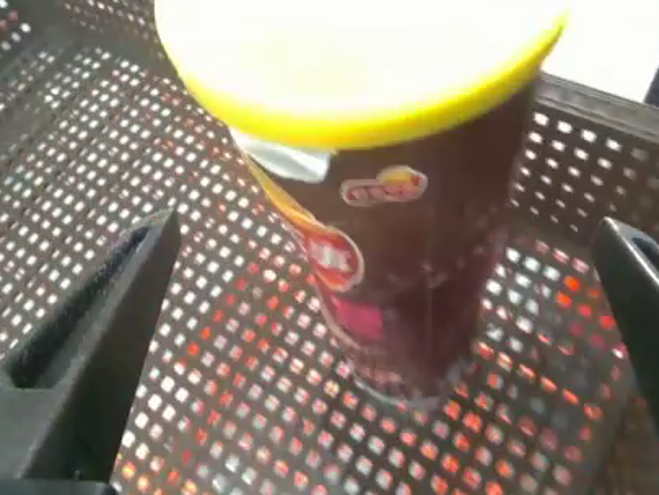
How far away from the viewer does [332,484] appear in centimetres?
26.5

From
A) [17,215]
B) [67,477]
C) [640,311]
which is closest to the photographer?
[67,477]

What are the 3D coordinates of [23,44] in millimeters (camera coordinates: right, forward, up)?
(-219, 396, 145)

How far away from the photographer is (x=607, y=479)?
0.761ft

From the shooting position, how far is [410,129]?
0.087 m

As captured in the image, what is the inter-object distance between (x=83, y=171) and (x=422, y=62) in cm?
32.0

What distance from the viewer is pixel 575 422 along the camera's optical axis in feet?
0.844

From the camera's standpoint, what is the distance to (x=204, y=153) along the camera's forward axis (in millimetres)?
343

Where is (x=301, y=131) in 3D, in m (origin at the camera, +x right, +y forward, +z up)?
(-0.004, 0.089, 0.019)

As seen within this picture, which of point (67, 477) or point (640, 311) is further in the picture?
point (640, 311)

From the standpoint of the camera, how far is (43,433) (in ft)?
0.238

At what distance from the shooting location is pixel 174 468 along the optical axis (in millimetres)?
276

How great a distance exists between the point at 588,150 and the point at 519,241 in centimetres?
6.4

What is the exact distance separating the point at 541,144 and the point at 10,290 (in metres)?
0.313

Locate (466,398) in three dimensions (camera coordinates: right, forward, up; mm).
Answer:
(69, 271, -76)

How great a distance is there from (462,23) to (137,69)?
1.093 ft

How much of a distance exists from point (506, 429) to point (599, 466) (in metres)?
0.044

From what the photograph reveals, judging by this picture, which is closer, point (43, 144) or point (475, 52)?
point (475, 52)

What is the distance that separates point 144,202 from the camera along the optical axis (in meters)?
0.337

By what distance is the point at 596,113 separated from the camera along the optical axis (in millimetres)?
239

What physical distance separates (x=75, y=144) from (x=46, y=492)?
1.121ft

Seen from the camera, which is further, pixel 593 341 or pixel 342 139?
pixel 593 341

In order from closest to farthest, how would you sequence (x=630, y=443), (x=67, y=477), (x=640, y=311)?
(x=67, y=477) < (x=640, y=311) < (x=630, y=443)
